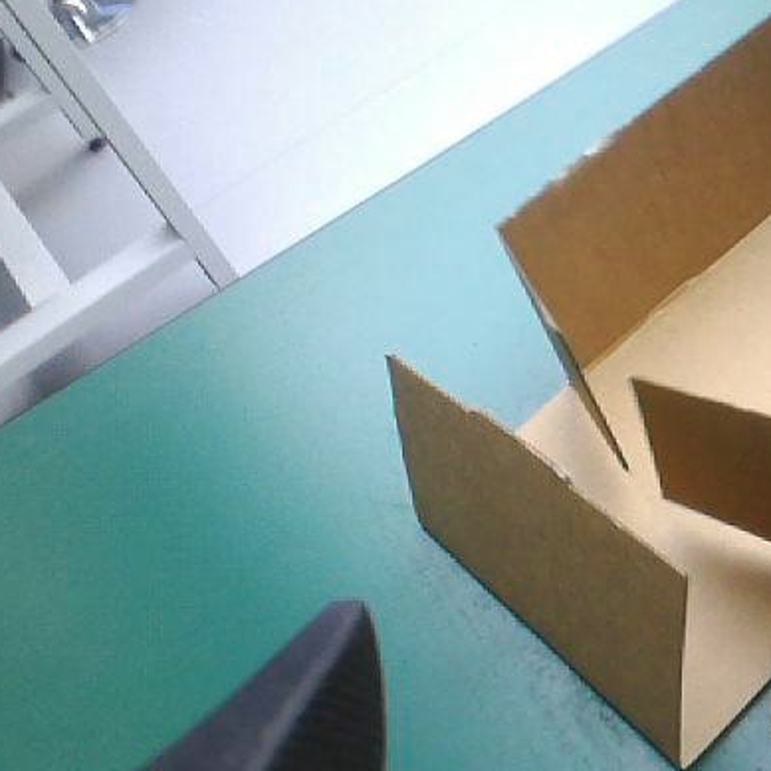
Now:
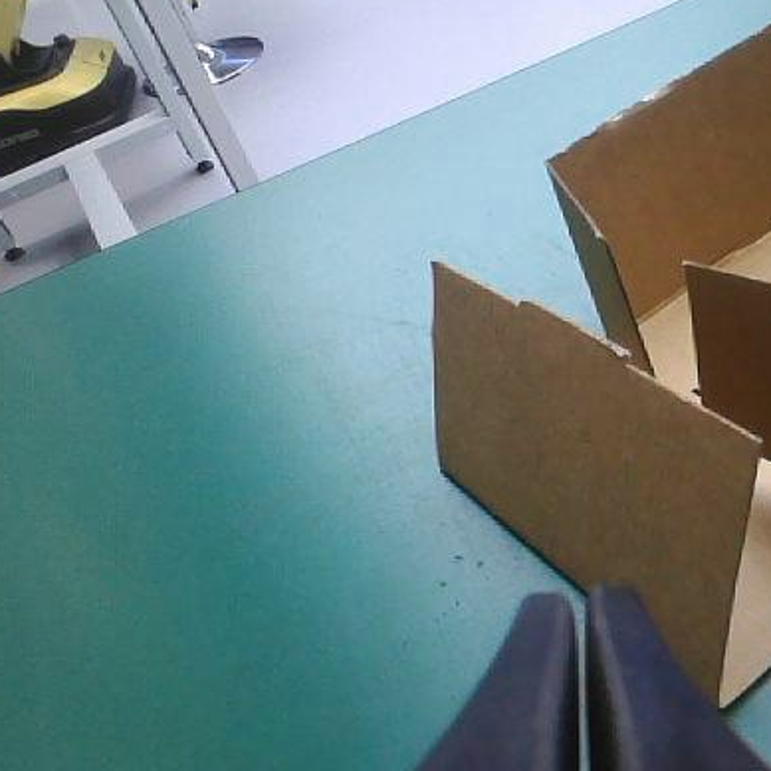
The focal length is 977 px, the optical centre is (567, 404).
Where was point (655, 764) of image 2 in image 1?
on the gripper
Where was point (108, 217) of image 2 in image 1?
[0, 218]
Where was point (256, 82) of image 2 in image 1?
[138, 38]
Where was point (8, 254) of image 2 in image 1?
out of view
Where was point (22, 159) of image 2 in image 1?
out of view
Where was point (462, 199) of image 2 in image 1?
[442, 321]
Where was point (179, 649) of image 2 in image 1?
out of view
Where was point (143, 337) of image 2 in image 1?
[110, 535]
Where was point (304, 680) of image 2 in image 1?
out of view
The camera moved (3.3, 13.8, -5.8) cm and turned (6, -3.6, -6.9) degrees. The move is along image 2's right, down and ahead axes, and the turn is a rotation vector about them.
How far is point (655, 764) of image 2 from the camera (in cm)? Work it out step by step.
Match in image 1: it moves with the camera, so can't triangulate
Depth ≈ 7.9 cm
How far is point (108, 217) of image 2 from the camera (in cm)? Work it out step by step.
Match in image 1: (0, 218)
Lens distortion: too large to triangulate
Depth ≈ 247.6 cm
